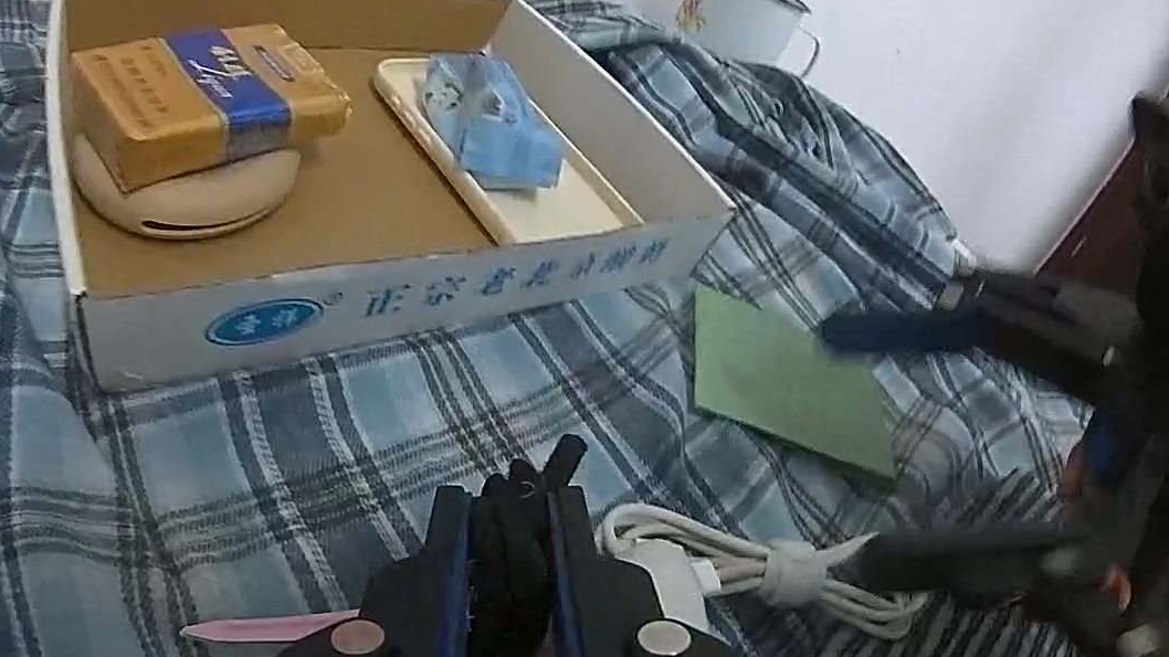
[request] Is the 20 mm finger gap too small to fit the blue tissue pack? (Y/N)
[reply] Y
[request] What horizontal direction, left or right, takes the cardboard box near (241,290) to the blue tissue pack in this picture?
[reply] right
[request] camera-relative depth of the cardboard box near (241,290) versus the blue tissue pack: closer or farther?
[reply] closer
[request] To drag the cardboard box near (241,290) across to the blue tissue pack, does it go up or down in the image?
[reply] up
